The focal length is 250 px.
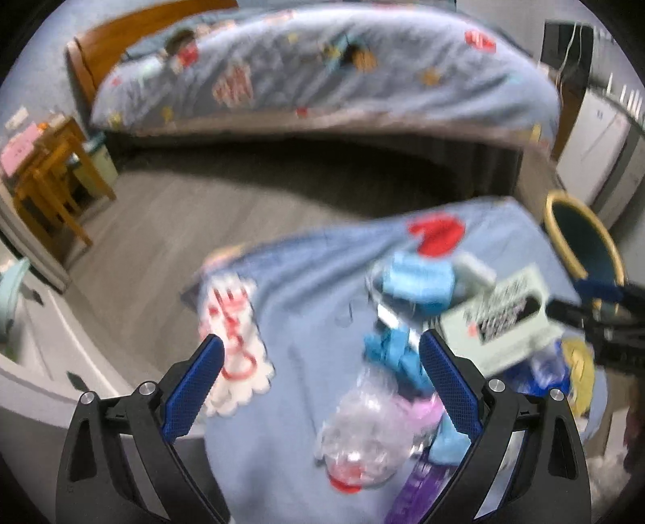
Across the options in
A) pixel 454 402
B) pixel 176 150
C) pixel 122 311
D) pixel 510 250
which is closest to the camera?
pixel 454 402

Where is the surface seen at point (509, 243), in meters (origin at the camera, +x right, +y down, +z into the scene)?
(0.274, -0.033, 0.287)

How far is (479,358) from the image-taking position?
174 mm

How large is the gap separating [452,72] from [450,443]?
1.926 feet

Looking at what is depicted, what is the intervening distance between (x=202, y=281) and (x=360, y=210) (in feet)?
1.587

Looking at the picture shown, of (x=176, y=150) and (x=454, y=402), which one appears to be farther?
(x=176, y=150)

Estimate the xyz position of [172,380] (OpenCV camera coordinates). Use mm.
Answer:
(-53, 41, 70)

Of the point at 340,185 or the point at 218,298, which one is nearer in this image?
the point at 218,298

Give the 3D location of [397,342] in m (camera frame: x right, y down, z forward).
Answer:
(0.064, 0.064, 0.197)

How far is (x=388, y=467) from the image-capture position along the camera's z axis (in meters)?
0.145

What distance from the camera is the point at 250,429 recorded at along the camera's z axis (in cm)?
18.4

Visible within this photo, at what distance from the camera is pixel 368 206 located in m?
0.664

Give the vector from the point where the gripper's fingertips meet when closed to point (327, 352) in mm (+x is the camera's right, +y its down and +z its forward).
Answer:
(5, 48, 97)

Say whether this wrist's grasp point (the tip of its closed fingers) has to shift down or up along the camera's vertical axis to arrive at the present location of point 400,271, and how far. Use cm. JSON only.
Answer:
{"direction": "up", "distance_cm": 3.0}

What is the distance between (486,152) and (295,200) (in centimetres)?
52.7

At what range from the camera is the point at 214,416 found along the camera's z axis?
0.186 m

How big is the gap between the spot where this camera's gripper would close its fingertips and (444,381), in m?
0.069

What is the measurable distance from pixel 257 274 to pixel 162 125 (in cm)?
91.4

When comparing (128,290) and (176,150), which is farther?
(176,150)

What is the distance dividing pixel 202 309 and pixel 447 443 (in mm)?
275

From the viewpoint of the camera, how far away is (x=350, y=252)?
280 mm

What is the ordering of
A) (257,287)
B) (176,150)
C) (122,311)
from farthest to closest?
1. (176,150)
2. (122,311)
3. (257,287)

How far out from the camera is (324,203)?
67.6cm

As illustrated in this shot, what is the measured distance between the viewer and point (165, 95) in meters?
0.619

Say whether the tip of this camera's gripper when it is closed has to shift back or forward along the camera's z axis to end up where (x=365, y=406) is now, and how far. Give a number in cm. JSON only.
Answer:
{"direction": "forward", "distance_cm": 3.2}

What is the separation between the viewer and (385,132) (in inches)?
20.51

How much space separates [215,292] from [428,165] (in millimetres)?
803
